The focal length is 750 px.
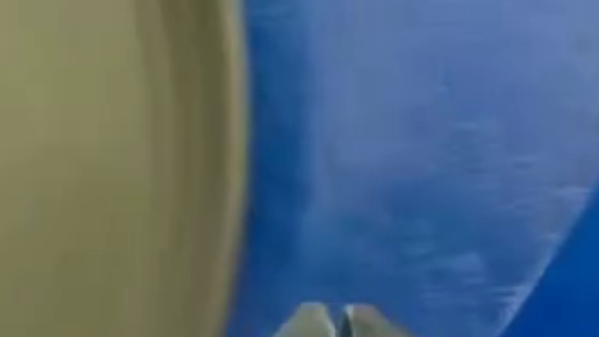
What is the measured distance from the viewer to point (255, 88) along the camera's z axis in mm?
149

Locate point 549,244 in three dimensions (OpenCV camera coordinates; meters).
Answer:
(0.048, 0.015, 0.144)

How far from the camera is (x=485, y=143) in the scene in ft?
0.478

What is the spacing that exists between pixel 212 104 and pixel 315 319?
62 millimetres

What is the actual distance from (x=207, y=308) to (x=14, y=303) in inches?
1.85

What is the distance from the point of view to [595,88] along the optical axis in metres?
0.142

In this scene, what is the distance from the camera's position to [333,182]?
149mm

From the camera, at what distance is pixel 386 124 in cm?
14.8

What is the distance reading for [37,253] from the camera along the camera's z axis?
0.160 meters

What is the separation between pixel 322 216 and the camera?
0.490ft

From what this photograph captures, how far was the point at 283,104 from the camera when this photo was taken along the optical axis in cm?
14.9

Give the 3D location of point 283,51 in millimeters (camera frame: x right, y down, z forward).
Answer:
(-3, -23, 150)

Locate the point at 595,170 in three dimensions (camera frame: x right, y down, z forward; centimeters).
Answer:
(5.6, 0.1, 14.2)

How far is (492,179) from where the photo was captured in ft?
0.477

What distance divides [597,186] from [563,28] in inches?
1.20
